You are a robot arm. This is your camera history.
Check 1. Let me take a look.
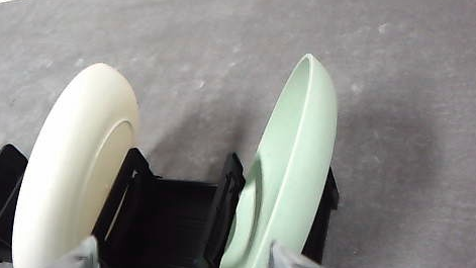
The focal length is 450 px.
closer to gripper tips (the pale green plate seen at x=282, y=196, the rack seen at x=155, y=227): the pale green plate
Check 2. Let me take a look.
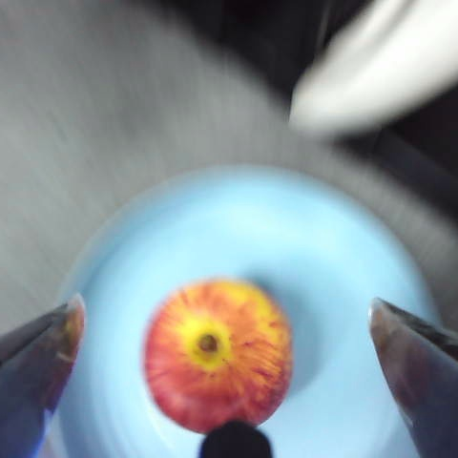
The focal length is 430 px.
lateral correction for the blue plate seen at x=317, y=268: right
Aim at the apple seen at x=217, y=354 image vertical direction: down
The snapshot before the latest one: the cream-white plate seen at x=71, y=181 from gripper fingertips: 19 cm
